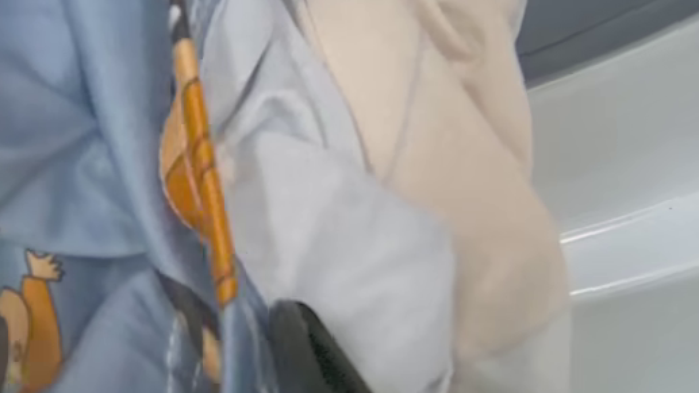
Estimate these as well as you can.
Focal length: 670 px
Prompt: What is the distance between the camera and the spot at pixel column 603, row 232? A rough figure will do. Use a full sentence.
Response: Along the camera's viewing axis, the spot at pixel column 603, row 232 is 22 centimeters out.

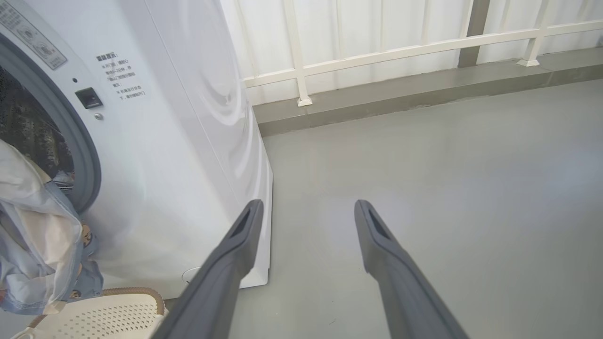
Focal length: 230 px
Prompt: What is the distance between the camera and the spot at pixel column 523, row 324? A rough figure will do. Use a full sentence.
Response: Along the camera's viewing axis, the spot at pixel column 523, row 324 is 37 centimeters out.

